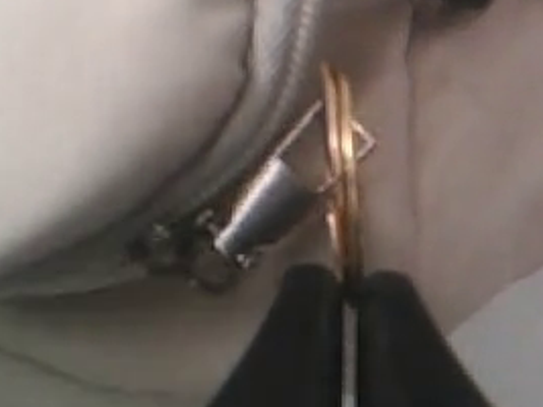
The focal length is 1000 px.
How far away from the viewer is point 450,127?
0.173 m

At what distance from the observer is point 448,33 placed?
0.575 feet

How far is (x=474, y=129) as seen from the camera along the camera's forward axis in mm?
173

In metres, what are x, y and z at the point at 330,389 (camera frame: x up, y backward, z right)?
(-0.017, -0.093, 0.005)

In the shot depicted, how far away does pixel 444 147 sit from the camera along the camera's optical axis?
172 mm

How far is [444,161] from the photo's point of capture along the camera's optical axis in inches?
6.77

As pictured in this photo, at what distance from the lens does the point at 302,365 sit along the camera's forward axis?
0.095m

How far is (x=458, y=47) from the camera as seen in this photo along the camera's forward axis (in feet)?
0.574

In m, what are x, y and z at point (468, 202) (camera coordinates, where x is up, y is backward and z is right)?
(0.000, -0.171, 0.034)

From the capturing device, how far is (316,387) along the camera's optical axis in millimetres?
92

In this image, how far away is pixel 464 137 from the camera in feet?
0.566

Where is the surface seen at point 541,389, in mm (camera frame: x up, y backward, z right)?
(-57, -314, 84)
